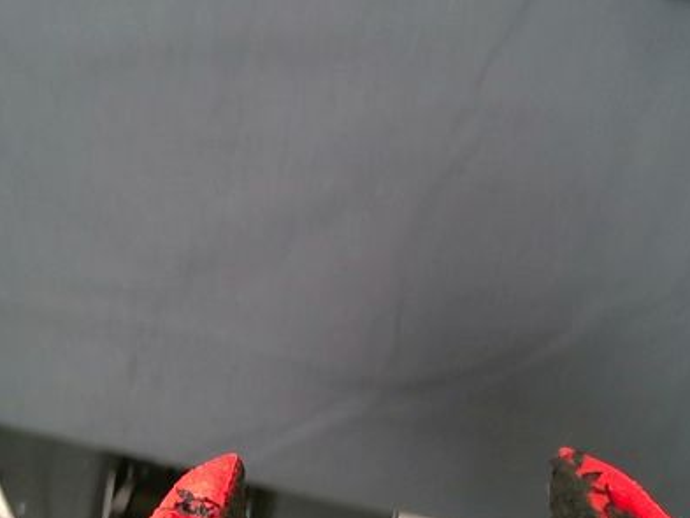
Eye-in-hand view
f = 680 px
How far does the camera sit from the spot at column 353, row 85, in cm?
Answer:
29
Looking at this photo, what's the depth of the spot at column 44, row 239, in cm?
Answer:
30
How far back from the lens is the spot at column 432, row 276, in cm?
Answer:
31
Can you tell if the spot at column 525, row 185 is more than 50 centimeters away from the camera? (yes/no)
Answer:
No
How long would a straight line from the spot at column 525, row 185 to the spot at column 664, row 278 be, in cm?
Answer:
8
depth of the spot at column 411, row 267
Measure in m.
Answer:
0.30
